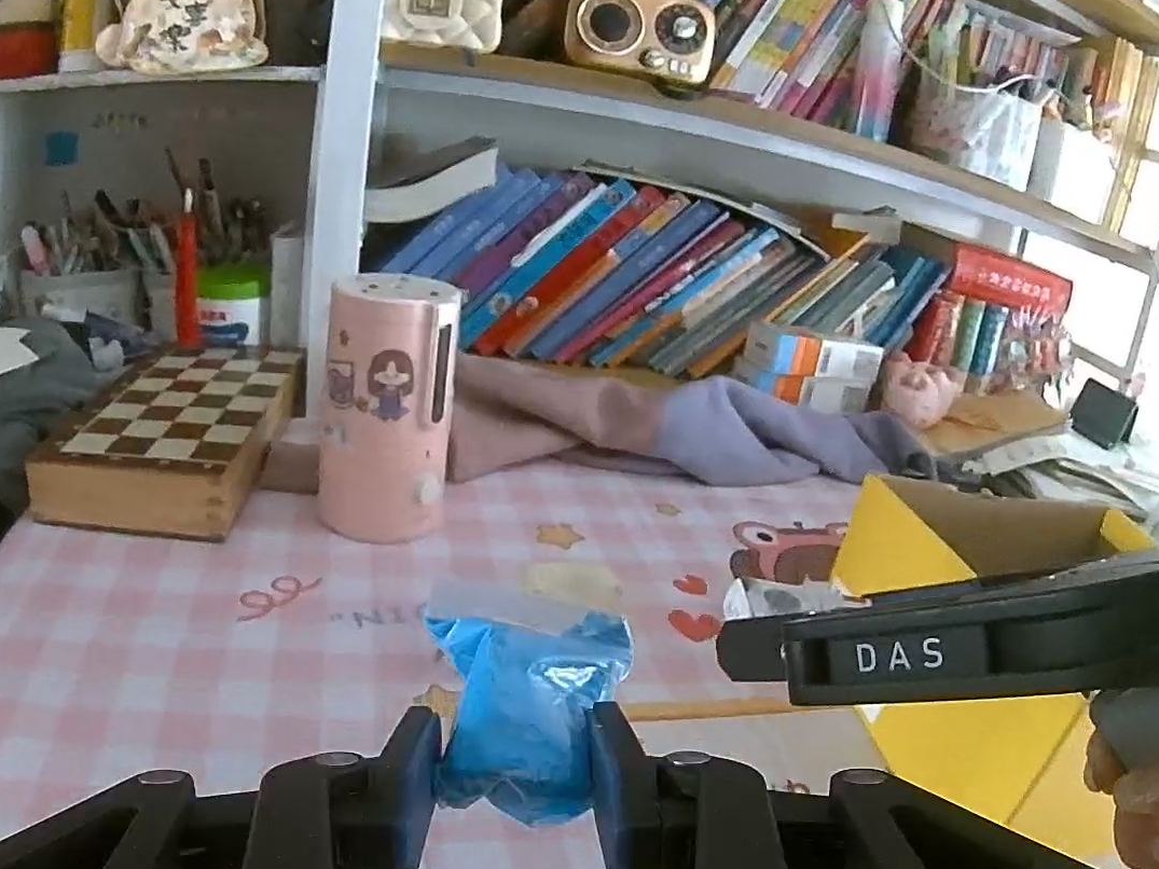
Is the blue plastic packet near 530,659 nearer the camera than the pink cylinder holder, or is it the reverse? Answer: The blue plastic packet.
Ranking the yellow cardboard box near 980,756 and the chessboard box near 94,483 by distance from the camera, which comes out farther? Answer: The chessboard box.
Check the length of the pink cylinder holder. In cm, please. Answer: 17.6 cm.
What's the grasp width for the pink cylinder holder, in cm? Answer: 8.1 cm.
